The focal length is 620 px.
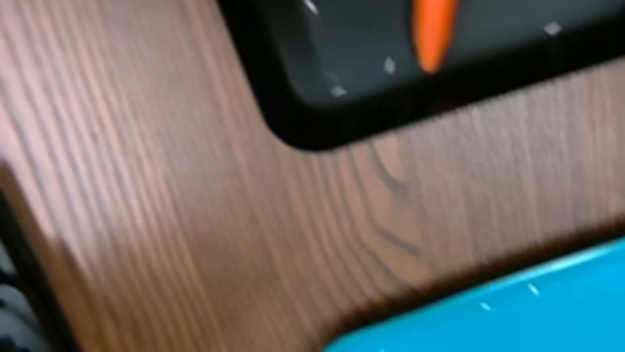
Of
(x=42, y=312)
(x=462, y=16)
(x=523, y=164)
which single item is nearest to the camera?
(x=462, y=16)

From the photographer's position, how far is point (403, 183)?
12.38 inches

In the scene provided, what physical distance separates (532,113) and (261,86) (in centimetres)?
13.3

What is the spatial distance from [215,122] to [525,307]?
192 mm

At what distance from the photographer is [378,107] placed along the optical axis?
0.292 m

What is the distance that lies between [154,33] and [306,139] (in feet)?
0.294

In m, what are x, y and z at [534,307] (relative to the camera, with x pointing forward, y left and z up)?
(0.329, -0.123, -0.072)

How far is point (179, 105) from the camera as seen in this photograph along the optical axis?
1.016 ft

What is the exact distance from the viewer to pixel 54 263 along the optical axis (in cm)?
34.6

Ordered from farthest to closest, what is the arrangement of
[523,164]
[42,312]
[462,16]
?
[42,312] → [523,164] → [462,16]

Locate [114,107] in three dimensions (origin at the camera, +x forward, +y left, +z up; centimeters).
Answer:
(31.3, 9.5, 3.3)

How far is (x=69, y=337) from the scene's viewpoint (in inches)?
14.25

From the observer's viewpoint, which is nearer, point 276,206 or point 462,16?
point 462,16

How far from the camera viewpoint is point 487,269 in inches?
12.90

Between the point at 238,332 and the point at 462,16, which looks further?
the point at 238,332

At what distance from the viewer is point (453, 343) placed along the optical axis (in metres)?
0.341

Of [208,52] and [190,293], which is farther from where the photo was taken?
[190,293]

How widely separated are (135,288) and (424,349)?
164 mm

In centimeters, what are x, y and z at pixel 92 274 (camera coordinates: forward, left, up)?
(34.7, 11.9, -5.4)

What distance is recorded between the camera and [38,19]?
301 mm

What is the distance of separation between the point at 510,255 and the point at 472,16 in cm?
12.8

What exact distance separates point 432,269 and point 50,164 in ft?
0.672

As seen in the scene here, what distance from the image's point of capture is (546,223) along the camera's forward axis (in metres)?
0.316
